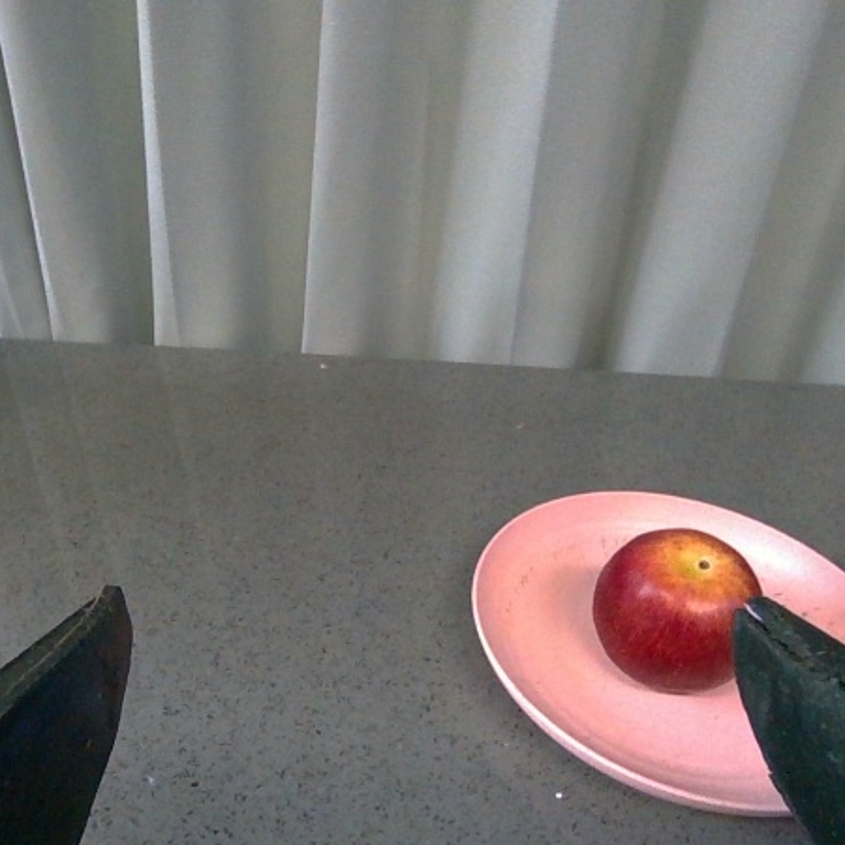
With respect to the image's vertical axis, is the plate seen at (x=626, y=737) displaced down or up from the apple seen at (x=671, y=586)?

down

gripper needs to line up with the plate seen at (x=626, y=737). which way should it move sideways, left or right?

right

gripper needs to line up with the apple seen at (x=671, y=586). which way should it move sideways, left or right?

right

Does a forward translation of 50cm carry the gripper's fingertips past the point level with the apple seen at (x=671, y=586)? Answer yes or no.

Yes

